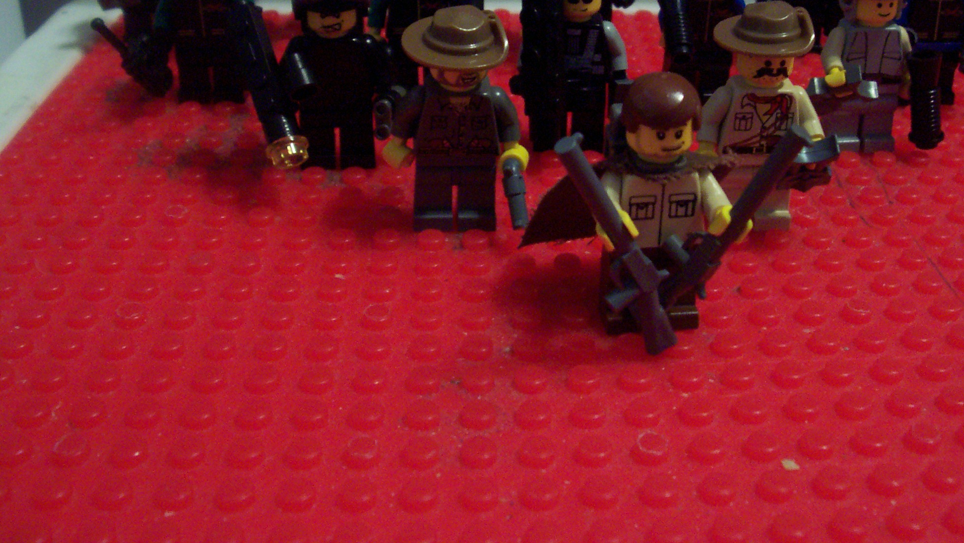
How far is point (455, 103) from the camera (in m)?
0.190
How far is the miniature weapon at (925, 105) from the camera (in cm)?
23.0
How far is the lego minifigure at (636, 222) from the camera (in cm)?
17.4
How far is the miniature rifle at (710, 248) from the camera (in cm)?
16.4
